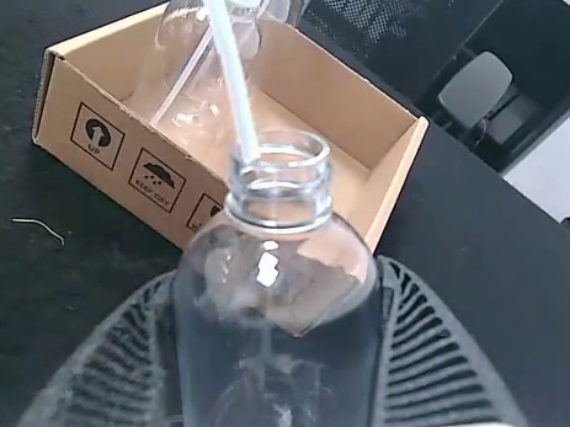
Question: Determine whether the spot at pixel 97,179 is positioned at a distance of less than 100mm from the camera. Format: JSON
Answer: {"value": false}

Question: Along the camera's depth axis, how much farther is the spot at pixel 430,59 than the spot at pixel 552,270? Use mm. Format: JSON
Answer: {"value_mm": 257}

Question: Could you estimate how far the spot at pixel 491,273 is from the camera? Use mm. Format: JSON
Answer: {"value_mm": 359}

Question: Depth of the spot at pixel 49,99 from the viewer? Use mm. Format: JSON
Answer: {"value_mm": 239}

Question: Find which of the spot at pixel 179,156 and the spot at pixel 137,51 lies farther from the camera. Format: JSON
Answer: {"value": "spot at pixel 137,51"}

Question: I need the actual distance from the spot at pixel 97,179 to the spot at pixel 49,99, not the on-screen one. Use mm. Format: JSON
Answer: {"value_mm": 40}

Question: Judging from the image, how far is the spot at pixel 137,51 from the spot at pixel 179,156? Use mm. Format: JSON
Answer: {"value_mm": 93}

